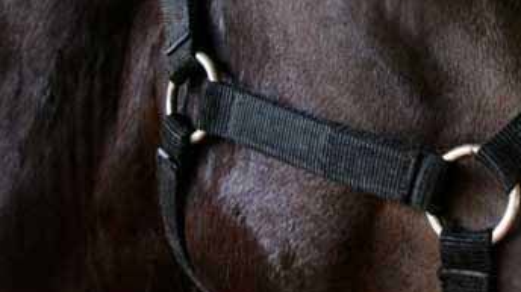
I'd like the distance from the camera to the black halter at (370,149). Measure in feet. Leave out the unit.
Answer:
4.2
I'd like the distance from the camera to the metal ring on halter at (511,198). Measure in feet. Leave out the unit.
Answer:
4.1
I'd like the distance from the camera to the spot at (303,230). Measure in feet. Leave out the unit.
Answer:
4.3
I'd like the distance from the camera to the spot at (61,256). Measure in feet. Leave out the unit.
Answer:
4.7
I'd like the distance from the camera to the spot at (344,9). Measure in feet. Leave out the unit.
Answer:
4.3
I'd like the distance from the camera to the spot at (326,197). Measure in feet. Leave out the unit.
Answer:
4.3
